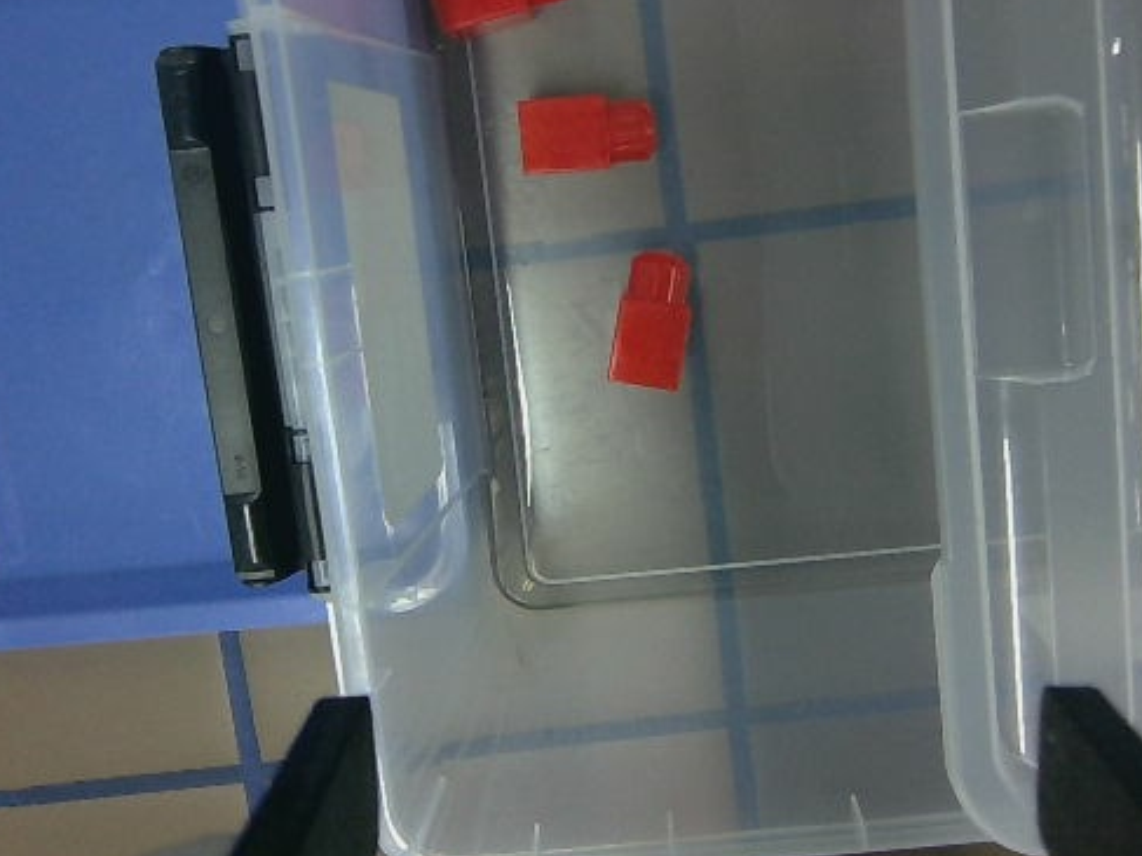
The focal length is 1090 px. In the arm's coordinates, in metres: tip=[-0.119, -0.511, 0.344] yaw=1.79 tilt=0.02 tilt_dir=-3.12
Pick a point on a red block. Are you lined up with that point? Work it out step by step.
Red block: at (653, 324)
Where the gripper would land: (647, 391)
Error right in the picture ~ 0.002 m
Error up in the picture ~ 0.029 m
Picture right, in the arm's axes = (cos(yaw), sin(yaw)) = (cos(1.79), sin(1.79)) = (-0.217, 0.976)
Picture up, in the arm's axes = (-sin(yaw), cos(yaw)) = (-0.976, -0.217)
Move = error right * picture right + error up * picture up = 0.002 * (-0.217, 0.976) + 0.029 * (-0.976, -0.217) = (-0.029, -0.004) m
Goal = tip + move = (-0.119, -0.511) + (-0.029, -0.004) = (-0.148, -0.515) m
Length of the move = sqrt((-0.029)**2 + (-0.004)**2) = 0.029 m
Lined up (within 0.02 m)? 0.029 >= 0.02, so no
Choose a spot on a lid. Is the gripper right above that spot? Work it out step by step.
Lid: at (34, 411)
Where the gripper would land: (647, 391)
Error right in the picture ~ -0.285 m
Error up in the picture ~ -0.009 m
Picture right, in the arm's axes = (cos(yaw), sin(yaw)) = (cos(1.79), sin(1.79)) = (-0.217, 0.976)
Picture up, in the arm's axes = (-sin(yaw), cos(yaw)) = (-0.976, -0.217)
Move = error right * picture right + error up * picture up = -0.285 * (-0.217, 0.976) + (-0.009) * (-0.976, -0.217) = (0.071, -0.276) m
Goal = tip + move = (-0.119, -0.511) + (0.071, -0.276) = (-0.048, -0.787) m
Length of the move = sqrt(0.071**2 + (-0.276)**2) = 0.285 m
Lined up (within 0.02 m)? 0.285 >= 0.02, so no
